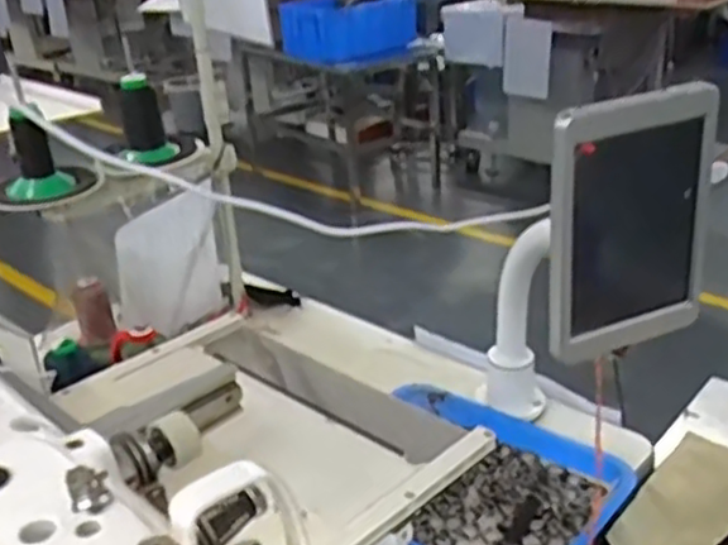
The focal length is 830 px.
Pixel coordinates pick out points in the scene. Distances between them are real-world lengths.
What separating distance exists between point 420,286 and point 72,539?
2.294 meters

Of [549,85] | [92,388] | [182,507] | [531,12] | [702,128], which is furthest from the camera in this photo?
[549,85]

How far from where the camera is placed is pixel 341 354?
103.7cm

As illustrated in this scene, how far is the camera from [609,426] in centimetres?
87.2

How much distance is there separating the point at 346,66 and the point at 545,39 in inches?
26.37

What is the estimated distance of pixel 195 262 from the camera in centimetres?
104.3

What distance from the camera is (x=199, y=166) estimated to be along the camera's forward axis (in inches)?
39.26

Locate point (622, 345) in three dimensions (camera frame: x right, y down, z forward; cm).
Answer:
(22.0, 6.2, 70.2)

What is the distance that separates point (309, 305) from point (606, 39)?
1.666m

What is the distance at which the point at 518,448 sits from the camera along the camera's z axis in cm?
84.7

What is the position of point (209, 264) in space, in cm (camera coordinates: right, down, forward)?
(-20.0, -1.0, 107.8)

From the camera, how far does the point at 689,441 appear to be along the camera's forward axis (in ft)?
2.900

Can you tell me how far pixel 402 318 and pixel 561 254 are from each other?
1862mm

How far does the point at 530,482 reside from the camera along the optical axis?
79.5cm

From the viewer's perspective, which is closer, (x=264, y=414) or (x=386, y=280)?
(x=264, y=414)

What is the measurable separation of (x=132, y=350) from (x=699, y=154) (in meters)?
0.637

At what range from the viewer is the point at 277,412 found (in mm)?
701

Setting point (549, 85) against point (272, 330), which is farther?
point (549, 85)

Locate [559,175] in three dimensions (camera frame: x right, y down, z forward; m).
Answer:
(0.144, -0.072, 0.611)

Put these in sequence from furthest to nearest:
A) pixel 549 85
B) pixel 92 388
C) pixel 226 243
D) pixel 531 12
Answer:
pixel 549 85 → pixel 531 12 → pixel 226 243 → pixel 92 388

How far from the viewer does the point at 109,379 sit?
78.0cm

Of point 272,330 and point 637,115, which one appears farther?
point 272,330

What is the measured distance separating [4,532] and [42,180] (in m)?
0.706
